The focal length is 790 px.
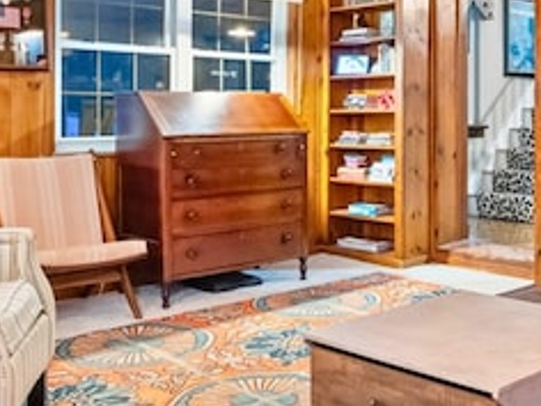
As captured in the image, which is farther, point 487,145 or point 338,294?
point 487,145

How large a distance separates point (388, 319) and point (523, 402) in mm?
606

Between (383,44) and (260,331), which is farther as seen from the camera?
(383,44)

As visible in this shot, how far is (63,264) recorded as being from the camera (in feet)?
12.6

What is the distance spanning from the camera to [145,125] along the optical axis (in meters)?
4.44

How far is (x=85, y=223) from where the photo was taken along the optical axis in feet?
14.3

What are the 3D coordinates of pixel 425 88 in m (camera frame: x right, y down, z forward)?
(1.07, -0.79, 5.32)

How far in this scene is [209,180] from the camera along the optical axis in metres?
4.47

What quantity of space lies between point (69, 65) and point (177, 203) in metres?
1.09

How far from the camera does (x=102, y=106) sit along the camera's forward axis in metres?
4.86

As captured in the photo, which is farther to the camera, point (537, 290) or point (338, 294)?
point (338, 294)

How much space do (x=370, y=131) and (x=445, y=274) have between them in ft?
4.05

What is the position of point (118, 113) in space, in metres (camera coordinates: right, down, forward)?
(-0.86, -0.53, 4.71)

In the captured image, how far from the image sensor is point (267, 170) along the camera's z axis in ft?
15.5

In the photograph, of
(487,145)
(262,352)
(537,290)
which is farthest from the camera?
(487,145)

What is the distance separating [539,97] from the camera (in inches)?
170

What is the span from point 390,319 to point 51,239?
7.80 ft

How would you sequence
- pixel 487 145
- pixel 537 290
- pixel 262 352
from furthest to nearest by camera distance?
pixel 487 145 → pixel 262 352 → pixel 537 290

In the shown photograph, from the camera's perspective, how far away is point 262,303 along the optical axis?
4.29 metres

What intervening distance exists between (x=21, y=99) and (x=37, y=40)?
33cm

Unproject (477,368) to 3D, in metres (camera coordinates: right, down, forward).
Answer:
(0.51, 0.40, 1.94)

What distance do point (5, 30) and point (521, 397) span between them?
3.41m

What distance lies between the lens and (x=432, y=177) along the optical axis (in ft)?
17.8
